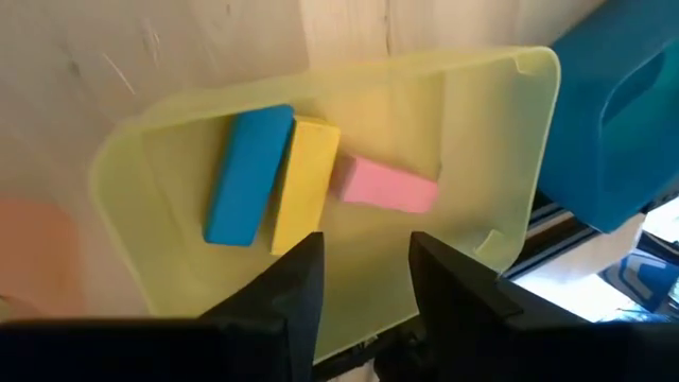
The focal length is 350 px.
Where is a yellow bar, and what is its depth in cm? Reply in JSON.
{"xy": [314, 142], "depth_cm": 16.9}
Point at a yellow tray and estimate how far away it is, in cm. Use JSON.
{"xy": [441, 113], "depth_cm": 21.9}
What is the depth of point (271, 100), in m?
0.166
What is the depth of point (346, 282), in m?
0.236
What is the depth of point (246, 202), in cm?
16.8
